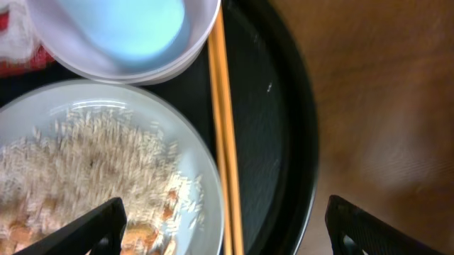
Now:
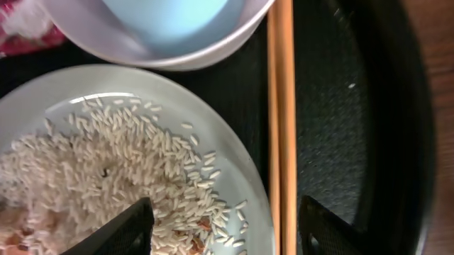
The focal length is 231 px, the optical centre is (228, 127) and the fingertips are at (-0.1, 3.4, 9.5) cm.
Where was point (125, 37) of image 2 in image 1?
[101, 57]
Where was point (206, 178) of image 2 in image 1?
[171, 159]
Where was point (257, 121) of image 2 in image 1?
[206, 118]
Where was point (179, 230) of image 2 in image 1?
[153, 199]
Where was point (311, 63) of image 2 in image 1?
[241, 72]
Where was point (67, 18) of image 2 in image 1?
[56, 40]
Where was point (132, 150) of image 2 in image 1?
[112, 143]
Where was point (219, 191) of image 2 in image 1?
[181, 169]
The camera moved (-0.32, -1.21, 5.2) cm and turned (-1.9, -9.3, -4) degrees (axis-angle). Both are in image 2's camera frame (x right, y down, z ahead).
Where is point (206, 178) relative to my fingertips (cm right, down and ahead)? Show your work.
In image 1: (171, 159)
Lens distortion: small
Corrected for the turn = (171, 159) rotated by (1.9, 9.3, 4) degrees = (208, 148)
Shift in y = 148 − 178 = -30 px
Pixels from centre = 148 − 127 = 21 px
Depth = (focal length × move down − pixels from centre × move ahead) ÷ shift = (231 × (-1.21) − 21 × 5.2) ÷ (-30) = (-279.51 − 109.2) ÷ (-30) = -388.71 ÷ (-30) = 13.0 cm
Right of the camera = (x − centre x) × depth ÷ focal length = (206 − 228) × 13.0 ÷ 231 = -1.2 cm
Down from the camera = (y − centre y) × depth ÷ focal length = (178 − 127) × 13.0 ÷ 231 = 2.9 cm
Offset = (right, down, depth) − fingertips = (-1.2, 2.9, 13.0) − (-0.1, 3.4, 9.5) = (-1.1, -0.5, 3.5) cm
Would closing now pinch that exact spot? no
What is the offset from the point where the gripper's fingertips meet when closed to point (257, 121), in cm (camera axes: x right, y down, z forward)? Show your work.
In image 1: (206, 118)
Lens distortion: small
Corrected for the turn = (206, 118) rotated by (1.9, 9.3, 4) degrees = (245, 110)
Shift in x = 245 − 257 = -12 px
Pixels from centre = 245 − 228 = 17 px
Depth = (focal length × move right − pixels from centre × move ahead) ÷ shift = (231 × (-0.32) − 17 × 5.2) ÷ (-12) = (-73.92 − 88.4) ÷ (-12) = -162.32 ÷ (-12) = 13.5 cm
Right of the camera = (x − centre x) × depth ÷ focal length = (257 − 228) × 13.5 ÷ 231 = 1.7 cm
Down from the camera = (y − centre y) × depth ÷ focal length = (121 − 127) × 13.5 ÷ 231 = -0.4 cm
Offset = (right, down, depth) − fingertips = (1.7, -0.4, 13.5) − (-0.1, 3.4, 9.5) = (1.8, -3.8, 4.0) cm
Would closing now pinch that exact spot? no
